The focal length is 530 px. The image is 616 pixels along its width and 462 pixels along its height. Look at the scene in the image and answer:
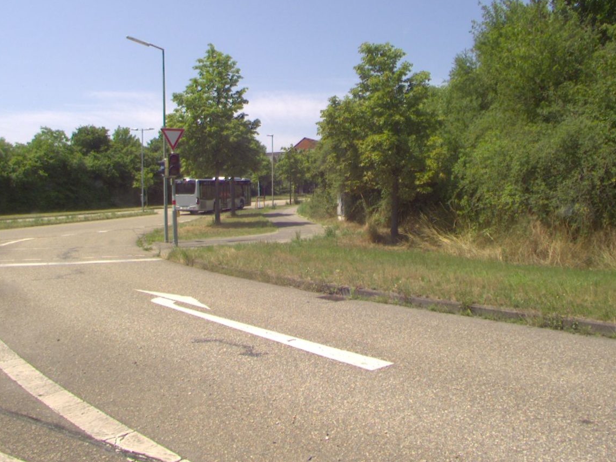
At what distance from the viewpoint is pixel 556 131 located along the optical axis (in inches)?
578

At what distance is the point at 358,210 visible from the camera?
23.6m

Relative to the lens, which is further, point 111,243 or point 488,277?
point 111,243

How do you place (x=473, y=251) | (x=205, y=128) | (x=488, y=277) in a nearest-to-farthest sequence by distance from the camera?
(x=488, y=277) < (x=473, y=251) < (x=205, y=128)

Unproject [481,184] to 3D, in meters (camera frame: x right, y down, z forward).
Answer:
(5.10, -1.32, 15.97)

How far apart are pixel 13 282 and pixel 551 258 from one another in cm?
1214

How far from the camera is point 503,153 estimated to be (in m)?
15.1

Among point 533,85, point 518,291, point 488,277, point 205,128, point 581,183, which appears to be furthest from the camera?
point 205,128

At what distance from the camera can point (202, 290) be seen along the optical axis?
9420 mm

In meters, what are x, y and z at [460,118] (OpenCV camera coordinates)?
(5.49, -3.91, 19.40)

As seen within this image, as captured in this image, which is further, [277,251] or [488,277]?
[277,251]

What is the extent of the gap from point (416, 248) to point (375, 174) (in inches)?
102

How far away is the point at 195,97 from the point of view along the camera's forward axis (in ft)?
85.2

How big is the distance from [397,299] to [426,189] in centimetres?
868

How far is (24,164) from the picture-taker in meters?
59.3

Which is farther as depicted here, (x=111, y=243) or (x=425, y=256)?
(x=111, y=243)

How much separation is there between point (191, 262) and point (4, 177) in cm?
5241

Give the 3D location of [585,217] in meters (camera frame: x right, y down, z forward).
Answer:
(6.73, -0.33, 13.35)

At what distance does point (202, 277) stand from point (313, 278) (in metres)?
2.65

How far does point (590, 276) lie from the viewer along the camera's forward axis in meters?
10.3

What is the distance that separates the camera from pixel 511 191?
569 inches

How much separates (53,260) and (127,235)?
35.2 ft

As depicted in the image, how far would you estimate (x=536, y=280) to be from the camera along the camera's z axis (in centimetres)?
932
